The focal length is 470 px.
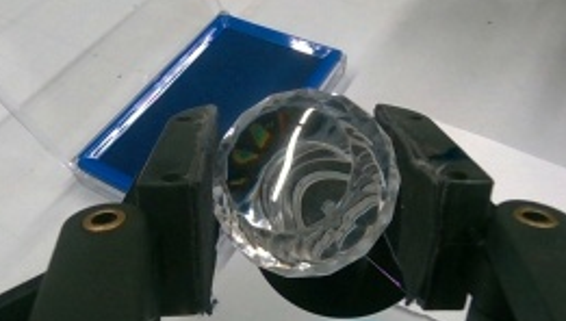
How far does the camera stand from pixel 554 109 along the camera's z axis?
0.257 metres

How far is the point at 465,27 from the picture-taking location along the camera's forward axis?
30.2 cm

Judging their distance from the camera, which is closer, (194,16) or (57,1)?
(57,1)

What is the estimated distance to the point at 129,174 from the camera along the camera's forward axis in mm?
226

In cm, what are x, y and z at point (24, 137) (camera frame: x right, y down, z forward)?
(-14.8, -1.3, 26.5)

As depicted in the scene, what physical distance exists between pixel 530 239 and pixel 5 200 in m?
0.246

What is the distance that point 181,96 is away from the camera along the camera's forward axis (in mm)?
256

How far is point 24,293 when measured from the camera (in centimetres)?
7.1

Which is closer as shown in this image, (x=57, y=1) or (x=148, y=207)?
(x=148, y=207)

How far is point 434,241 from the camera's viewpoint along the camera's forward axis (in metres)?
0.080

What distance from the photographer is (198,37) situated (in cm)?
28.3

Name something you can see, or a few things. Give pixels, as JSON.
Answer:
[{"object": "clear round stamp", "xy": [309, 181]}]

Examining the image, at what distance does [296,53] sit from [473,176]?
206 mm

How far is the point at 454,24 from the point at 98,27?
216mm

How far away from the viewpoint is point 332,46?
0.297m

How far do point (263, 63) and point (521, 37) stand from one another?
161 mm

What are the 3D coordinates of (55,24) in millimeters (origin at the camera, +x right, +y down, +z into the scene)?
(-113, -67, 232)

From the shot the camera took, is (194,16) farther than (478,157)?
Yes
